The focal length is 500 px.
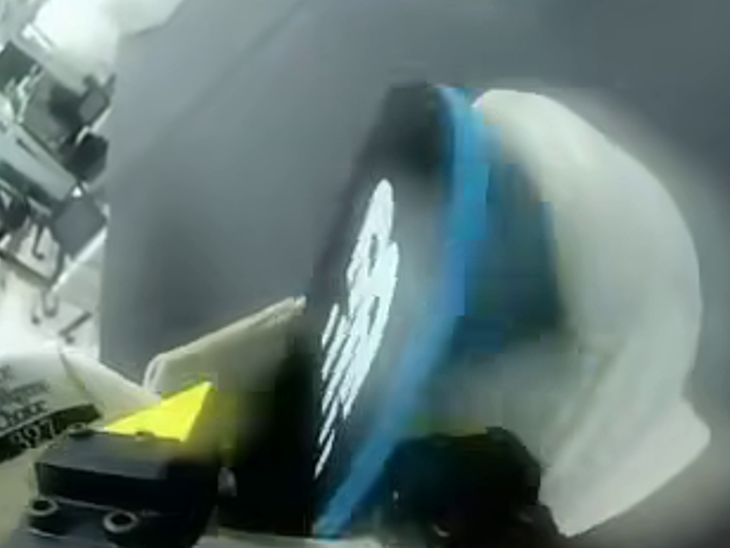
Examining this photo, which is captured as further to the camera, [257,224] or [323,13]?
[323,13]

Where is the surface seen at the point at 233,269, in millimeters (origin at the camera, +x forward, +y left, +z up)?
(316, 85, 2)

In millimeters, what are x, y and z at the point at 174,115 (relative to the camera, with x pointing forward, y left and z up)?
(546, 227, 188)

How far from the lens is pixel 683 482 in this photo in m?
0.126

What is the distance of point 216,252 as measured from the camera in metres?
0.338

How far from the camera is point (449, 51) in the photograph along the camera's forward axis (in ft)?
0.964

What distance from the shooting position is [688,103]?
0.180m

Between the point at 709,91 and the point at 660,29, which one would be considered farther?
the point at 660,29

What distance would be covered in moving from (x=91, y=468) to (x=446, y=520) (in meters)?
0.061

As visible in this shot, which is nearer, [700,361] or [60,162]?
[700,361]

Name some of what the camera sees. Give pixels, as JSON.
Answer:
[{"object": "pale insole", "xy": [1, 437]}]

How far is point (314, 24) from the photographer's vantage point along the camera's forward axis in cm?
43.6

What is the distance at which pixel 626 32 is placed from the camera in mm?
216

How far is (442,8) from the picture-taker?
323mm

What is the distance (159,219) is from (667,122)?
395 millimetres

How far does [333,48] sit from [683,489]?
388 mm

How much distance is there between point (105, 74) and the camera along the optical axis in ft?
10.748
